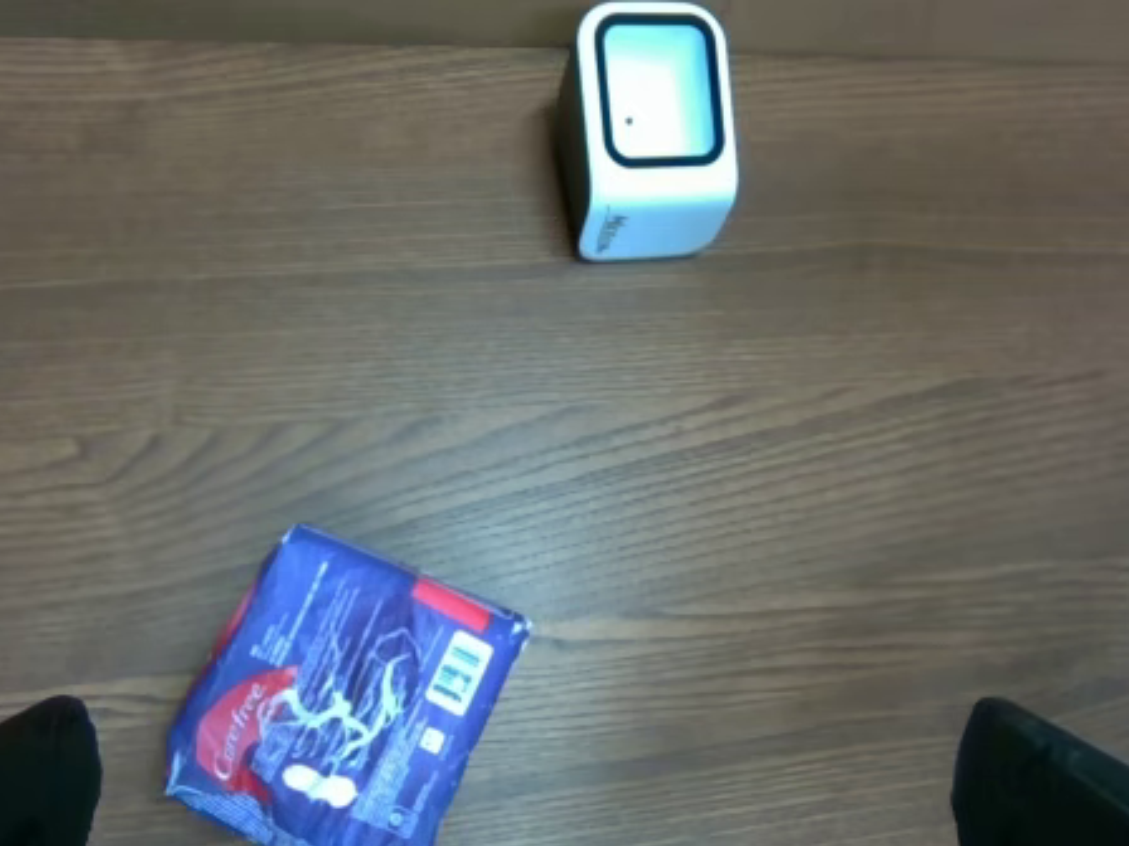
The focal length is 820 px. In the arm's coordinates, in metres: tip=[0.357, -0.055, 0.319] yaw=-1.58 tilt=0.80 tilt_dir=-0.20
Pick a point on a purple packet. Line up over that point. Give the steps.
Purple packet: at (343, 693)
Going straight down, the gripper lands at: (388, 735)
Offset right in the picture ≈ -0.019 m
Offset up in the picture ≈ 0.017 m
Picture right, in the arm's axes = (cos(yaw), sin(yaw)) = (cos(-1.58), sin(-1.58)) = (-0.009, -1.000)
Picture up, in the arm's axes = (-sin(yaw), cos(yaw)) = (1.000, -0.009)
Move = offset right * picture right + offset up * picture up = -0.019 * (-0.009, -1.000) + 0.017 * (1.000, -0.009) = (0.017, 0.019) m
New position = tip + move = (0.357, -0.055) + (0.017, 0.019) = (0.374, -0.036) m
Length of the move = sqrt(0.017^2 + 0.019^2) = 0.025 m
Lined up before the move (within 0.02 m)? 0.025 >= 0.02, so no
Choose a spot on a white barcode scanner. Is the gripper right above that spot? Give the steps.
White barcode scanner: at (646, 91)
Going straight down, the gripper lands at: (388, 735)
Offset right in the picture ≈ 0.121 m
Offset up in the picture ≈ 0.336 m
Picture right, in the arm's axes = (cos(yaw), sin(yaw)) = (cos(-1.58), sin(-1.58)) = (-0.009, -1.000)
Picture up, in the arm's axes = (-sin(yaw), cos(yaw)) = (1.000, -0.009)
Move = offset right * picture right + offset up * picture up = 0.121 * (-0.009, -1.000) + 0.336 * (1.000, -0.009) = (0.335, -0.124) m
New position = tip + move = (0.357, -0.055) + (0.335, -0.124) = (0.692, -0.179) m
Length of the move = sqrt(0.335^2 + (-0.124)^2) = 0.357 m
Lined up (within 0.02 m)? 0.357 >= 0.02, so no
